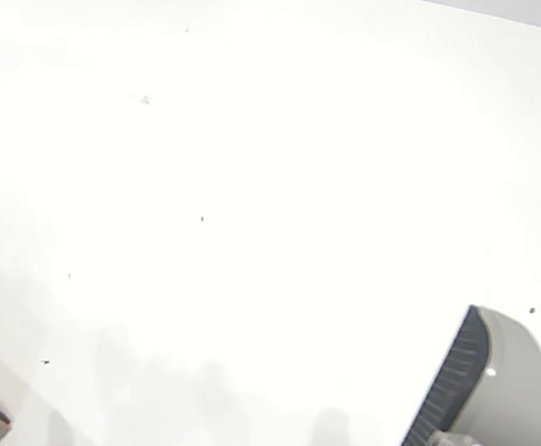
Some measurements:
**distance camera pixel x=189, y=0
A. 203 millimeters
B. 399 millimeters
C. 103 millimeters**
B. 399 millimeters

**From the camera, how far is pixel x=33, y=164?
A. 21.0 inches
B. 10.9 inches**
B. 10.9 inches

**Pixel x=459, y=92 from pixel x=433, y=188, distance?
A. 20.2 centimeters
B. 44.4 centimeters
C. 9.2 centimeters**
C. 9.2 centimeters

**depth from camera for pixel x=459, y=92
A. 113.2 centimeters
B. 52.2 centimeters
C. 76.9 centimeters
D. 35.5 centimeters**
D. 35.5 centimeters

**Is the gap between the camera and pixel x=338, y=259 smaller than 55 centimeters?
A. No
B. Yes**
B. Yes

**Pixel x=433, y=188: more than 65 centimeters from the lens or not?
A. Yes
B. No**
B. No

